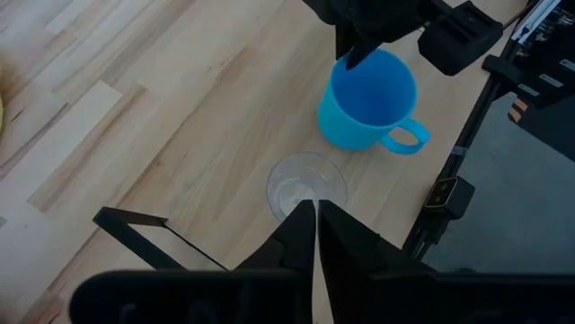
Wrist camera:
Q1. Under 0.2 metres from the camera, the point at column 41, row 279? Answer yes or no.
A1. No.

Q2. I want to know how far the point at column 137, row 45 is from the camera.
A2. 0.424 metres.

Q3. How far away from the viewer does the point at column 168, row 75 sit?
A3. 0.416 metres.

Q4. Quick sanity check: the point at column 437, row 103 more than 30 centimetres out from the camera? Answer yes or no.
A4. Yes.

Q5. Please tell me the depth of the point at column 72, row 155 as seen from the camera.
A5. 0.379 metres.

